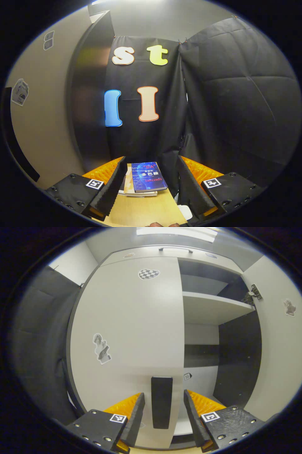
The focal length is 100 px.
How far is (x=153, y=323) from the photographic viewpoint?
0.176m

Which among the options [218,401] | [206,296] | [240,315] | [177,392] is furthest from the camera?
[218,401]

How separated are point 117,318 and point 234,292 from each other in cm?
43.5

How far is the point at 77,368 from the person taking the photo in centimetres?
18.7

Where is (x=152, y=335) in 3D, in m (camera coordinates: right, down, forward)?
(0.002, -0.010, 0.174)

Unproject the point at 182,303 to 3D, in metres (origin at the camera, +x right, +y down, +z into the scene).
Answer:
(0.058, -0.082, 0.175)

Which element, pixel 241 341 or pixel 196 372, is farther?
pixel 196 372

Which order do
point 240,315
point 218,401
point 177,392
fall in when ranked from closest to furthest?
point 177,392 → point 240,315 → point 218,401

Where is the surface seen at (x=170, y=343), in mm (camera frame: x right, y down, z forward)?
(34, 6, 168)

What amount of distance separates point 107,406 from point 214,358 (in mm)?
499

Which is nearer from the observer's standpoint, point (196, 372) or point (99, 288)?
point (99, 288)

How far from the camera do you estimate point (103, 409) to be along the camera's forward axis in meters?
0.169

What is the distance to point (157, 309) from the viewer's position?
0.584 feet

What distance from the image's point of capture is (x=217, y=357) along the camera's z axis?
0.420 metres

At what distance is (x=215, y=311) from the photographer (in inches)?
10.79

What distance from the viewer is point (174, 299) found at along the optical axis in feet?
0.581

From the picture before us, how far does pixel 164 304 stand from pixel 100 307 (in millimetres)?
139

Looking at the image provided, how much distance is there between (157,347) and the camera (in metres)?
0.170

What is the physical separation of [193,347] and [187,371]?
14.1 centimetres

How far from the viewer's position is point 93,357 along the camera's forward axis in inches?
7.21

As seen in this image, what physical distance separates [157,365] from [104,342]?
11.2cm

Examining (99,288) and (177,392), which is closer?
(177,392)

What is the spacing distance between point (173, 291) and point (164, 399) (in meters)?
0.223
